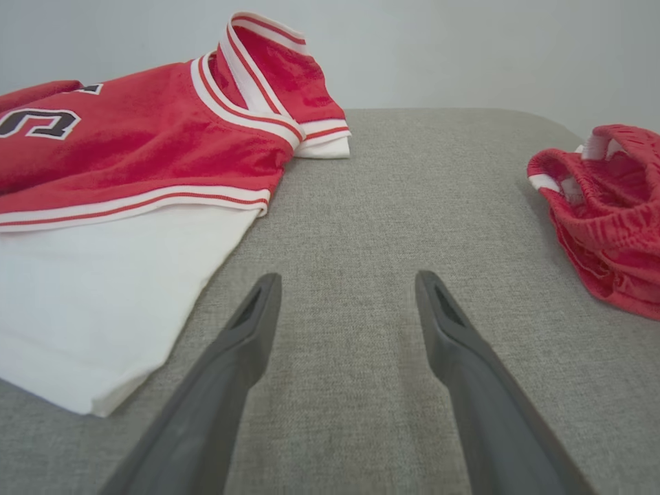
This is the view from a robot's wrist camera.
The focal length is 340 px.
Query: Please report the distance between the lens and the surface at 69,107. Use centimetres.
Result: ~23.2 centimetres.
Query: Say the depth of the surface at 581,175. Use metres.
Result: ~0.185 metres.
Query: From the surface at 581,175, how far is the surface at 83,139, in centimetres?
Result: ~29.7 centimetres.
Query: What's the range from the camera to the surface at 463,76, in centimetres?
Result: ~50.2 centimetres.
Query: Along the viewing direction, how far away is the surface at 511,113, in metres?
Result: ~0.388 metres.
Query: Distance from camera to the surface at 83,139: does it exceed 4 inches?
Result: Yes.
